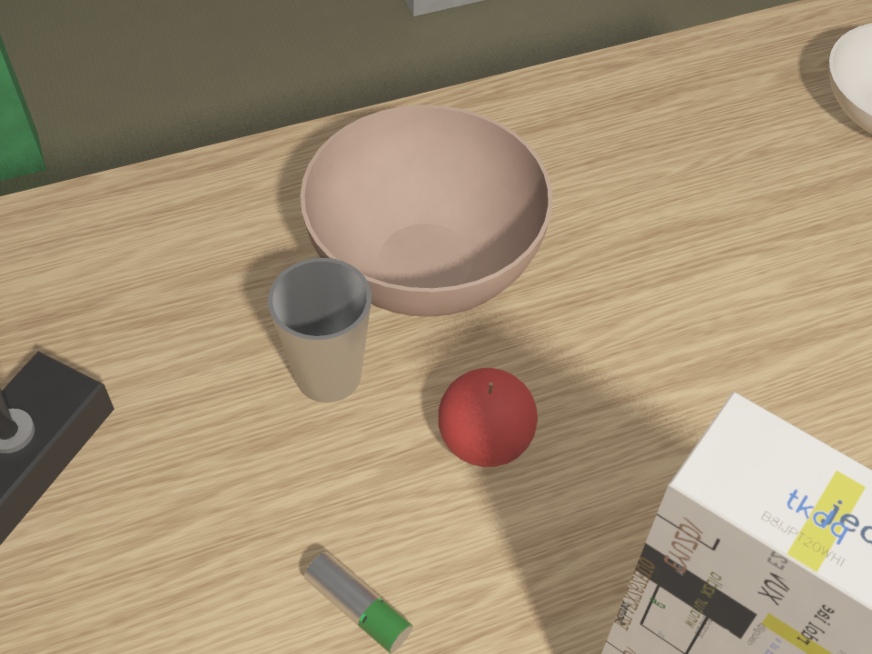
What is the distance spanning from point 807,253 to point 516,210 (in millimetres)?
226

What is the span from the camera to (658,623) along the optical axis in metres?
0.490

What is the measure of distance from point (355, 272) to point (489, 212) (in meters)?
0.164

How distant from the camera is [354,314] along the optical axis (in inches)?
28.98

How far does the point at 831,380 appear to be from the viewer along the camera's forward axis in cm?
77.1

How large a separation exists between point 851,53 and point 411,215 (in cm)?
40.9

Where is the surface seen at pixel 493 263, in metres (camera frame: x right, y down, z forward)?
(0.042, -0.046, 0.814)

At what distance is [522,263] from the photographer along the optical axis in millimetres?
738

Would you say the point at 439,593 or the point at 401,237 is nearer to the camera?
the point at 439,593

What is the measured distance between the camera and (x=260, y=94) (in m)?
2.201

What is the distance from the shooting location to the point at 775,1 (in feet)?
7.874

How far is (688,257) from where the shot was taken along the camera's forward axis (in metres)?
0.834

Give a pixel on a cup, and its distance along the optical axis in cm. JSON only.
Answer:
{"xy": [321, 312], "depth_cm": 74.7}

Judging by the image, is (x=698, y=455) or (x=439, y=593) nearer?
(x=698, y=455)

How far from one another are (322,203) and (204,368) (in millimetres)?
146

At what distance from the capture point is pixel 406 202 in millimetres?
847

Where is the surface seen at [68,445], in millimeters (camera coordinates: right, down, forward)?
(-236, 76, 711)
